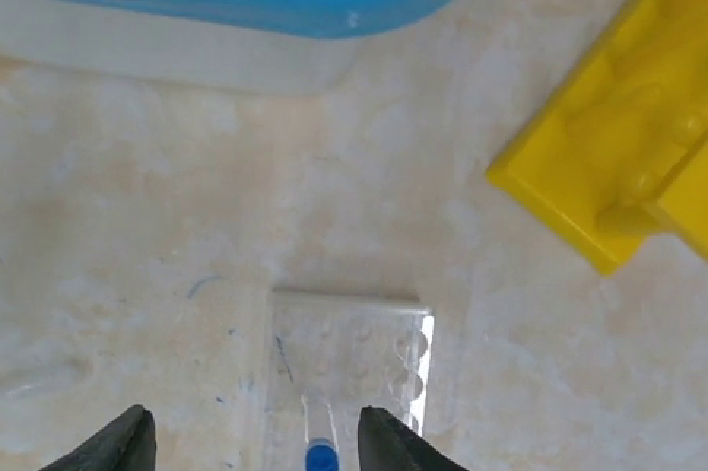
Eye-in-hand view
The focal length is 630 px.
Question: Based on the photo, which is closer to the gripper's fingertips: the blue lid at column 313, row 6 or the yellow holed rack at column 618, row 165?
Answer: blue lid

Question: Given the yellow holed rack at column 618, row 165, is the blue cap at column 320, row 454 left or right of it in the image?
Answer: left

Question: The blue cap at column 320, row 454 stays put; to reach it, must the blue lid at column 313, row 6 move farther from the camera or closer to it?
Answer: farther

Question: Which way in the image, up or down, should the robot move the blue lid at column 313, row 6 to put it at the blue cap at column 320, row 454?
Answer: down

